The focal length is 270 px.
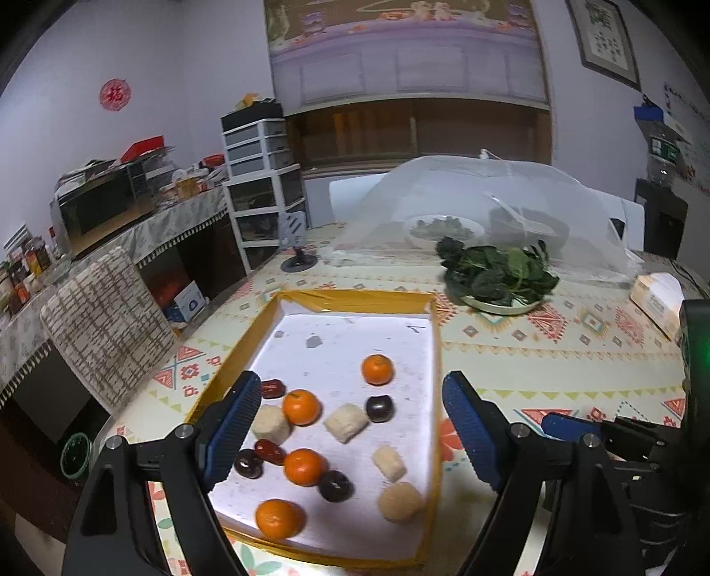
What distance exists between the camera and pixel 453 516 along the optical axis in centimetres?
15.8

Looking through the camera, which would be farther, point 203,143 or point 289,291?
point 203,143

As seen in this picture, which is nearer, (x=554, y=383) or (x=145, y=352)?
(x=554, y=383)

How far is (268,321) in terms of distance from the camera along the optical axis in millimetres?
378

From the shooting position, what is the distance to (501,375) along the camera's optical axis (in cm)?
27.4

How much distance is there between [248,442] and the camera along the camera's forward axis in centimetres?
23.8

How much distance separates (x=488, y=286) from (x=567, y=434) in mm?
237

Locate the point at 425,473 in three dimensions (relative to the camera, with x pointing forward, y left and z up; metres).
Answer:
(0.195, -0.063, -0.150)

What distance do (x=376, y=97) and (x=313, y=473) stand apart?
154.5 cm

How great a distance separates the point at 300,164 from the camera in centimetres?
154.8

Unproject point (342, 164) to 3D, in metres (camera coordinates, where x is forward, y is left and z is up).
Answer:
(1.545, 0.058, 0.845)

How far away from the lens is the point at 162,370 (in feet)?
1.11

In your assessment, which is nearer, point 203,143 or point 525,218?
point 525,218

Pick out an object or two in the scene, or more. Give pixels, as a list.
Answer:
- small box (657, 301)
- clear mesh food cover (479, 208)

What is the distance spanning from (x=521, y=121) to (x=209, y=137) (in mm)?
2030

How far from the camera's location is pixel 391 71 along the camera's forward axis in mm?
1037

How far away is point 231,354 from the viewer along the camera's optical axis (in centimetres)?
29.9

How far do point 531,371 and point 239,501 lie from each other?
343 millimetres
